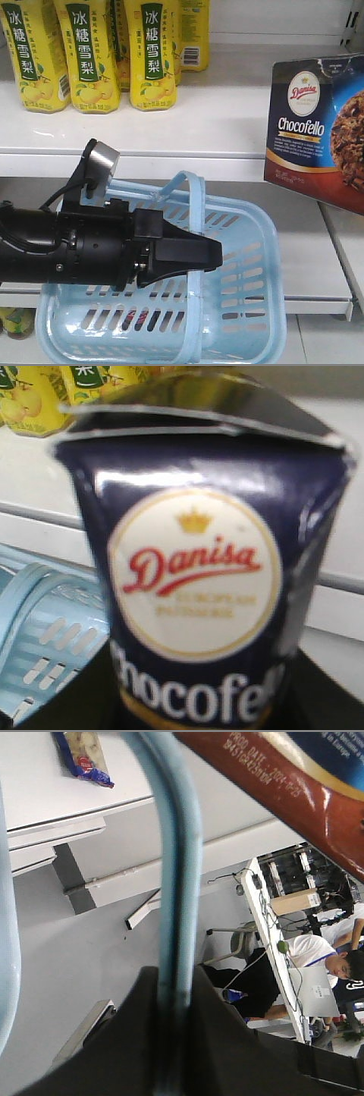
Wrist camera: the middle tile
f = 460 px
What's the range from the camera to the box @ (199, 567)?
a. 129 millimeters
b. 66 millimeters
b
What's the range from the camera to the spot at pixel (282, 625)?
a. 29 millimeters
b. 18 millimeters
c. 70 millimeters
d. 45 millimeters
c
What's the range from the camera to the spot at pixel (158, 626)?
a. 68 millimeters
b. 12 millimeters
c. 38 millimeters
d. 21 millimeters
a
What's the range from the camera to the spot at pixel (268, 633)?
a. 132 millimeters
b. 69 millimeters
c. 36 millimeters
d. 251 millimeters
b
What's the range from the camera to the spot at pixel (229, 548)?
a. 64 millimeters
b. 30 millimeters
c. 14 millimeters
a
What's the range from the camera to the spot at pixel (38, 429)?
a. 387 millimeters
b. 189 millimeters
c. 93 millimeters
a
